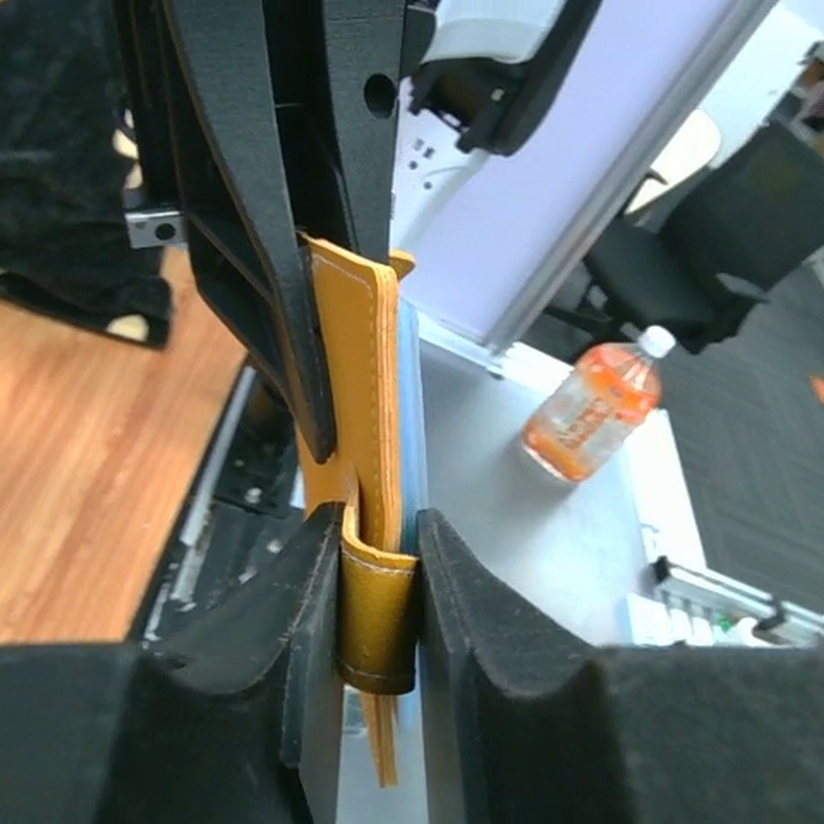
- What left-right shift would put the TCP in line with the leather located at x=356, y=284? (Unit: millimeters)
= 4 to the left
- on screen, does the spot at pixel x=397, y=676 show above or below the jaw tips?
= below
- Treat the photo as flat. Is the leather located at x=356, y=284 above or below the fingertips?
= above
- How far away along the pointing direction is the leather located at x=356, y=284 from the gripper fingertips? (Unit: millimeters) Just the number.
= 22
